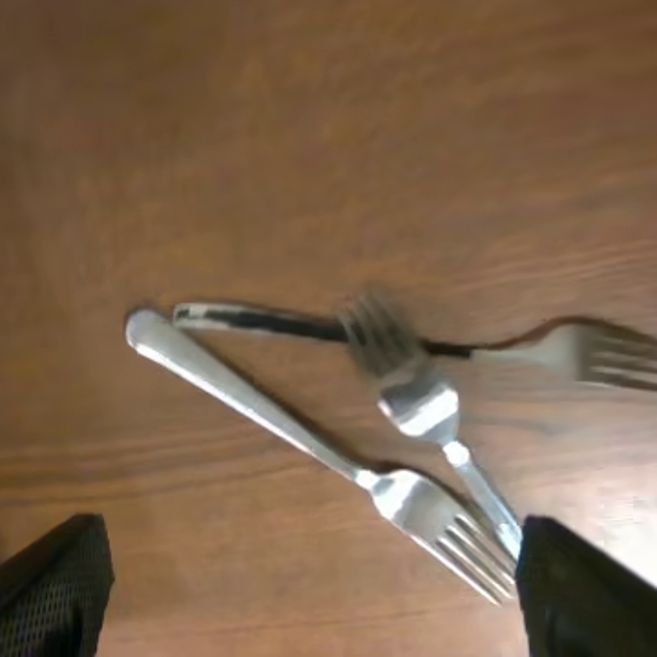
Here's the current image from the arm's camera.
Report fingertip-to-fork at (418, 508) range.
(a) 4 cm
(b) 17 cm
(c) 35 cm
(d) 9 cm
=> (b) 17 cm
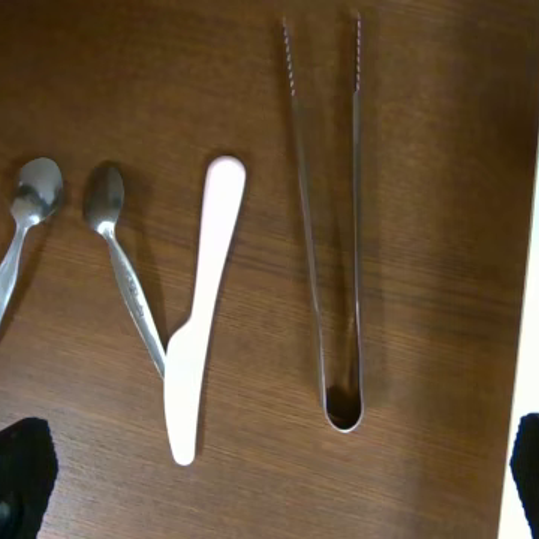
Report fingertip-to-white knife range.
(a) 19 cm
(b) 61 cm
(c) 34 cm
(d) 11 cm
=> (a) 19 cm
